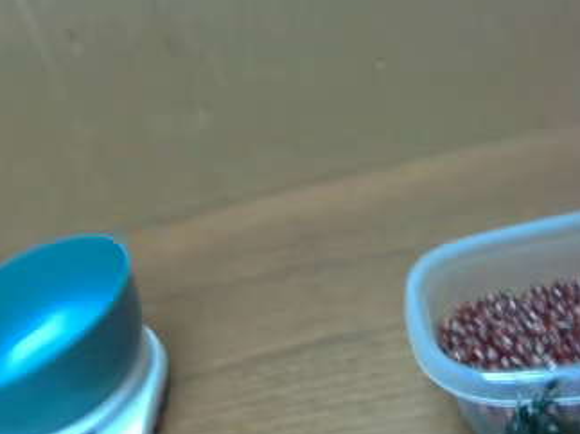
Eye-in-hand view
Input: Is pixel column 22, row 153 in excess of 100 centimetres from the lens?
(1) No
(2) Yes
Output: (1)
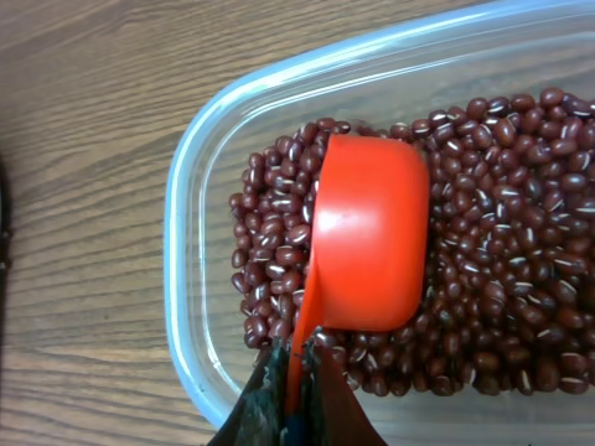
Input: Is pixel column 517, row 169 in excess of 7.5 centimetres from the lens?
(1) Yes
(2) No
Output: (1)
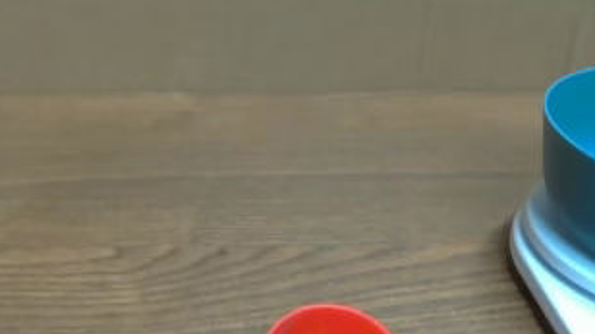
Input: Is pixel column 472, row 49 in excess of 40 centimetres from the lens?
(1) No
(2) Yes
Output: (2)
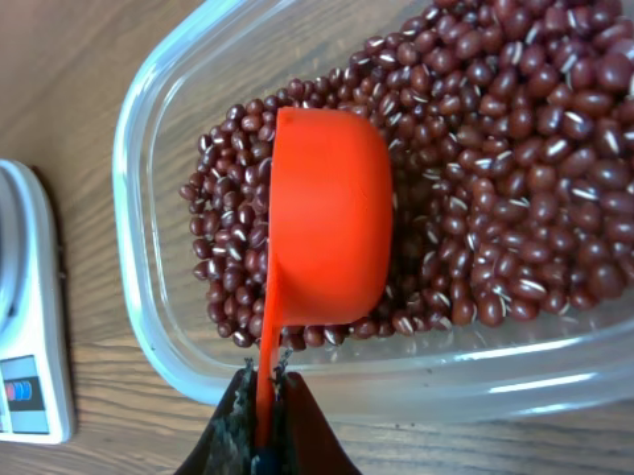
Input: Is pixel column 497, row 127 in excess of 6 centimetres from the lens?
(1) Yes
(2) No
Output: (1)
